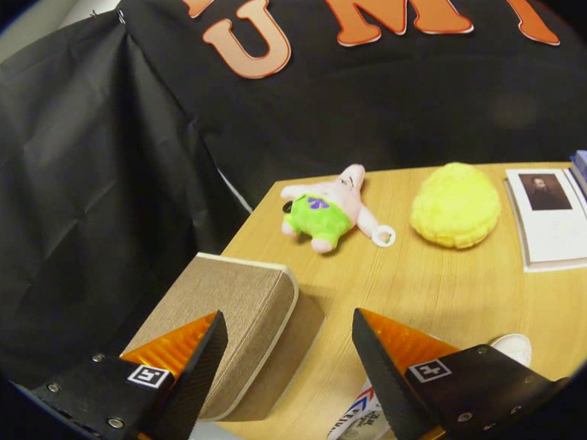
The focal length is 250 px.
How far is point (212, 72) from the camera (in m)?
0.779
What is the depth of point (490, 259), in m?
0.305
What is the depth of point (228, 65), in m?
0.735
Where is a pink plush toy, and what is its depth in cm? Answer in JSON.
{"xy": [331, 209], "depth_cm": 48.8}
